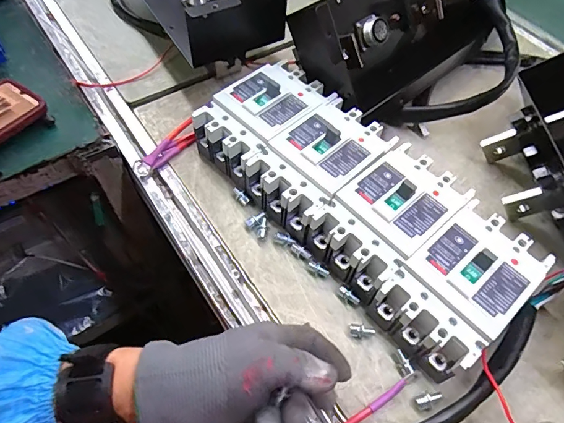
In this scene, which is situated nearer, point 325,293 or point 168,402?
point 168,402

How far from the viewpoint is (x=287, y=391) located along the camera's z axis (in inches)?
12.43

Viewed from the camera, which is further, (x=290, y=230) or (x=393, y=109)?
(x=393, y=109)

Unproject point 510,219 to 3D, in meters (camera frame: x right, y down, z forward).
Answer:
(0.265, 0.009, 0.476)

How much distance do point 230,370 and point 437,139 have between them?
41.4 cm

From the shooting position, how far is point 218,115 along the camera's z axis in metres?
0.458

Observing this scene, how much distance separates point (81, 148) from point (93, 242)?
1.403 ft

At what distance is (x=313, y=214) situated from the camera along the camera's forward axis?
0.393m

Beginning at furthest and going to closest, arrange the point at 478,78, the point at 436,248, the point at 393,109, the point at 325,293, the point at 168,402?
the point at 478,78 → the point at 393,109 → the point at 325,293 → the point at 436,248 → the point at 168,402

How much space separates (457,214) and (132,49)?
497 millimetres

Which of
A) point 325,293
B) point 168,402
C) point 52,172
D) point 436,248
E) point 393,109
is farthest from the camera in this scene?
point 393,109

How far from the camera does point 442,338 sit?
0.335 m

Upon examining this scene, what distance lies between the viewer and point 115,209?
0.567 metres

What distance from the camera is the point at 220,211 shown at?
0.462 meters

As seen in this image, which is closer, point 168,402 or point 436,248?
point 168,402

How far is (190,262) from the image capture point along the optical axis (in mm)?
435

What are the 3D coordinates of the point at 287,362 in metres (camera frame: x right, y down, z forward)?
(0.004, 0.102, 0.279)

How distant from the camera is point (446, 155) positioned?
1.730 feet

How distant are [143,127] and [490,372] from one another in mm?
464

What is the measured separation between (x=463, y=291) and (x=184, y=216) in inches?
11.85

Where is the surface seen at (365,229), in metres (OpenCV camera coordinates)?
(0.079, 0.017, 0.390)

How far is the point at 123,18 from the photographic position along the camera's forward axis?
2.065 ft

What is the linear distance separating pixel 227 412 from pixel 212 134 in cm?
28.6
